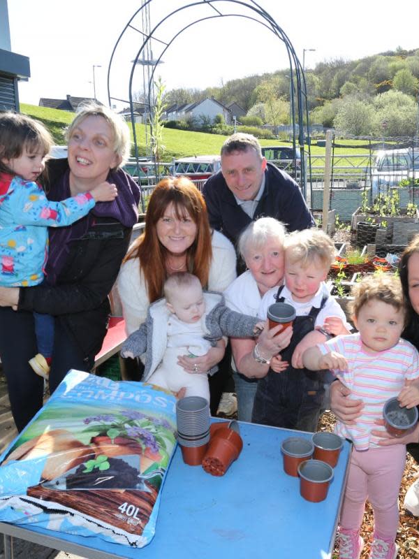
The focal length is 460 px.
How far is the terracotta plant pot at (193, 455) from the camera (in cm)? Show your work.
Edge pixels: (180, 447), (207, 447)
True span ≈ 10.3 cm
Span in pixels = 207 − 180 = 27 px
Depth = focal length × true span ÷ span in pixels = 460 × 10.3 ÷ 27 = 175.5 cm
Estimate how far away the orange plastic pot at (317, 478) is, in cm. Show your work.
Edge pixels: (315, 459), (315, 503)
True span ≈ 14.6 cm
Span in pixels = 503 − 459 = 44 px
Depth = focal length × true span ÷ span in pixels = 460 × 14.6 ÷ 44 = 152.6 cm
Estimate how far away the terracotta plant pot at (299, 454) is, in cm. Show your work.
Edge pixels: (296, 436), (296, 477)
True span ≈ 14.8 cm
Span in pixels = 477 − 436 = 41 px
Depth = focal length × true span ÷ span in pixels = 460 × 14.8 ÷ 41 = 166.0 cm
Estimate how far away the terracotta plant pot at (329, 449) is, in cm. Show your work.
Edge pixels: (331, 432), (331, 467)
True span ≈ 12.9 cm
Span in pixels = 467 − 432 = 35 px
Depth = focal length × true span ÷ span in pixels = 460 × 12.9 ÷ 35 = 169.5 cm
